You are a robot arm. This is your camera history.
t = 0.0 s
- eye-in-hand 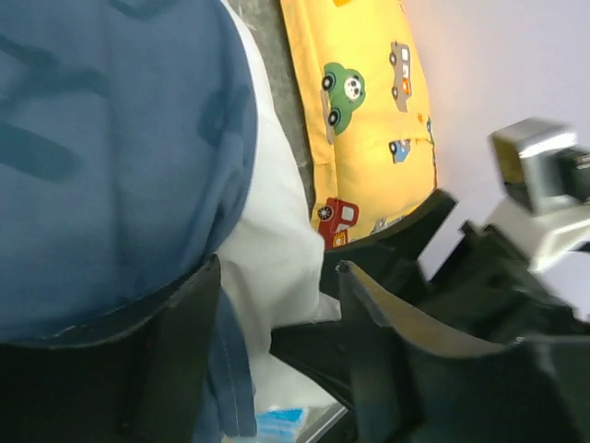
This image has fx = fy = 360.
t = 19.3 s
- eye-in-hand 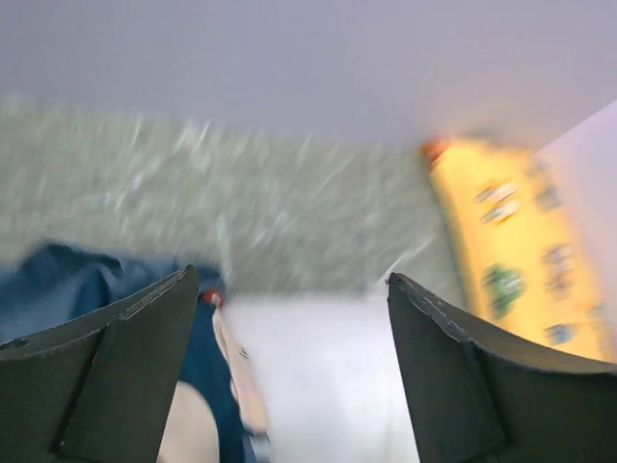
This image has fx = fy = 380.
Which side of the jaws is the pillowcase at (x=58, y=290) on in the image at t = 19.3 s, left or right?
Left.

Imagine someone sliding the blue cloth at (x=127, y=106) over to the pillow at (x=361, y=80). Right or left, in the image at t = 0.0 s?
Right.

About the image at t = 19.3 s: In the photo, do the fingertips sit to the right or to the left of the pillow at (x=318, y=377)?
Left.

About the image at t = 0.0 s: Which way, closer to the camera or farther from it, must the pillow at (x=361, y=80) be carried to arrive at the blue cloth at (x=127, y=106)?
Closer.

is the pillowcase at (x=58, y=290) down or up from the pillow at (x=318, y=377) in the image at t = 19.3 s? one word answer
Up.

